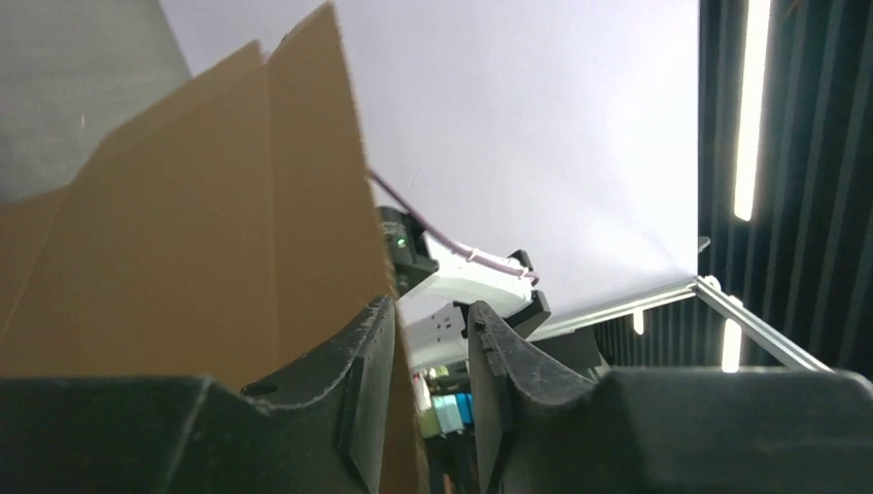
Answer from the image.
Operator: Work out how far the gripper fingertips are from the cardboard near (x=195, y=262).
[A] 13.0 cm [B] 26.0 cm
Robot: [A] 13.0 cm
